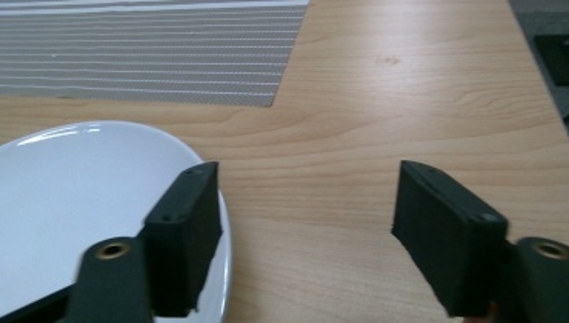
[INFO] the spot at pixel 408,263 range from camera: 15.4cm
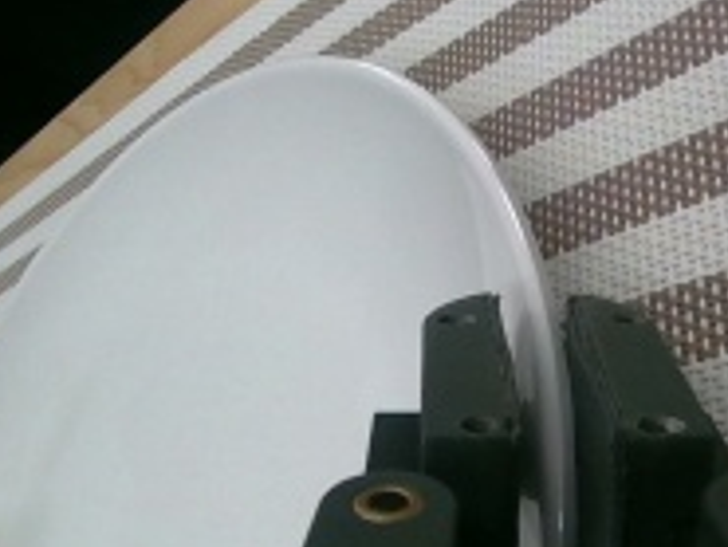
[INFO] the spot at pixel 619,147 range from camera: 12.8cm
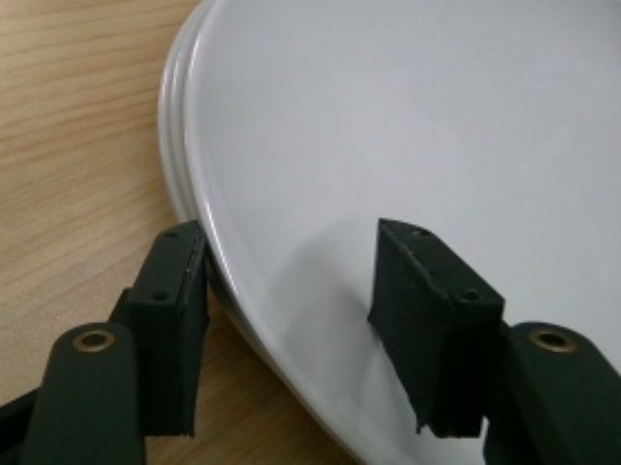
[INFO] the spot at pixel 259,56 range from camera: 13.2cm
